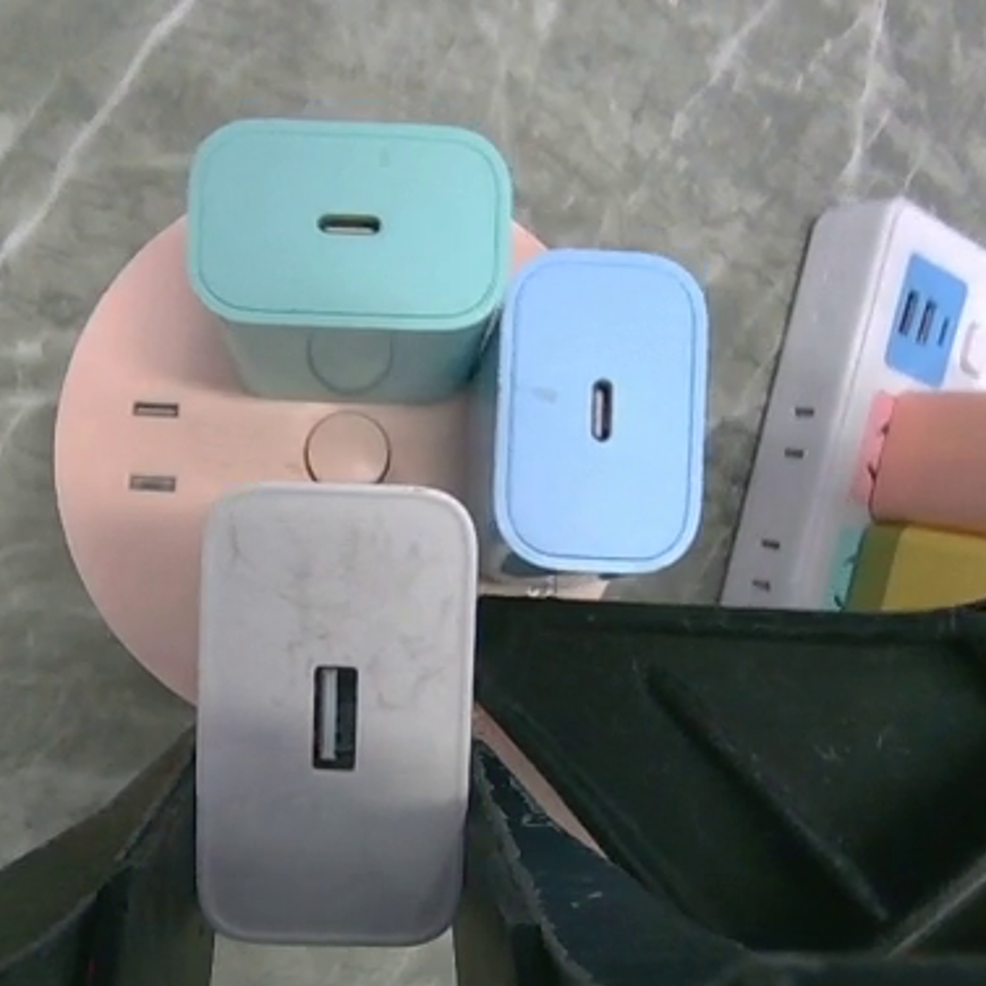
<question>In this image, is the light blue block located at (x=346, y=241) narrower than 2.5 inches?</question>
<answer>Yes.</answer>
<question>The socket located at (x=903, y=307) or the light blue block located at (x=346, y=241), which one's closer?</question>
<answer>The light blue block.</answer>
